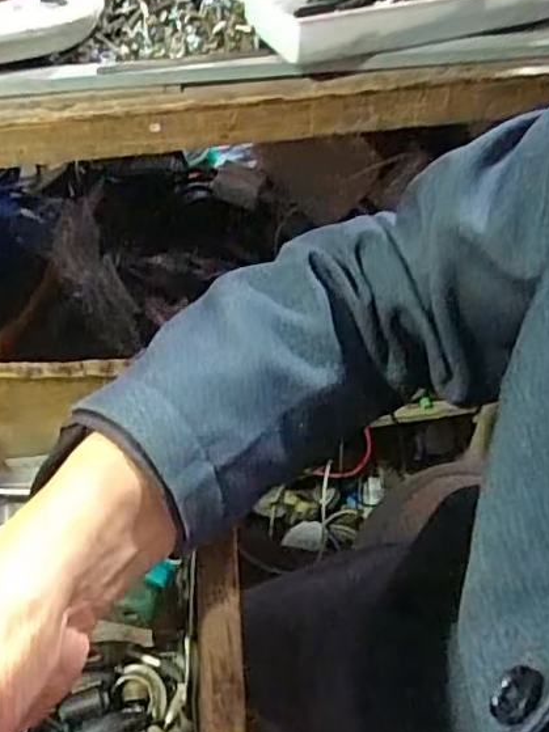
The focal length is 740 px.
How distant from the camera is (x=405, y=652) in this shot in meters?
0.56

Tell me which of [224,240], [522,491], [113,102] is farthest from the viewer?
[224,240]

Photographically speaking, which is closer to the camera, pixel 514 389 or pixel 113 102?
pixel 514 389

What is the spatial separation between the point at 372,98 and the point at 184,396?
0.25 metres

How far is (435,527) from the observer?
1.921 ft

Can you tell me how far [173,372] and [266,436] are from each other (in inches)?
2.02

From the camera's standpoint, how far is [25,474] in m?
0.49

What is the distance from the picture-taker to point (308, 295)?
376mm

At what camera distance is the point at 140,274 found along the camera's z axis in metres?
0.79

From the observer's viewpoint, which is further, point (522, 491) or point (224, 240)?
point (224, 240)

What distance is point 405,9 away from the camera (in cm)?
44.8

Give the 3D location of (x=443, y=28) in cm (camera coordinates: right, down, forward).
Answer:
(10.6, -21.3, 46.7)

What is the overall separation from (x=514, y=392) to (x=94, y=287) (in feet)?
1.83

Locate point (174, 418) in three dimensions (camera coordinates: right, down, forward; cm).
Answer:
(-4.3, 2.2, 31.6)

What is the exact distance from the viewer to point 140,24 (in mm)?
470

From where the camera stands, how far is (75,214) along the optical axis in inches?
28.91

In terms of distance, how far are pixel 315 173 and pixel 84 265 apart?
26.1 cm

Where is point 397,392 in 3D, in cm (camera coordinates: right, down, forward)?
(6.7, 1.4, 40.9)

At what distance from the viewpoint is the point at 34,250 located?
73.0 centimetres

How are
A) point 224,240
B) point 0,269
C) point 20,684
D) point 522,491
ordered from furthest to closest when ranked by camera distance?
1. point 224,240
2. point 0,269
3. point 522,491
4. point 20,684

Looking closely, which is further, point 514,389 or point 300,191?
point 300,191

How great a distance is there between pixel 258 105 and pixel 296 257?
0.13 meters

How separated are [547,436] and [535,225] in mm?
91
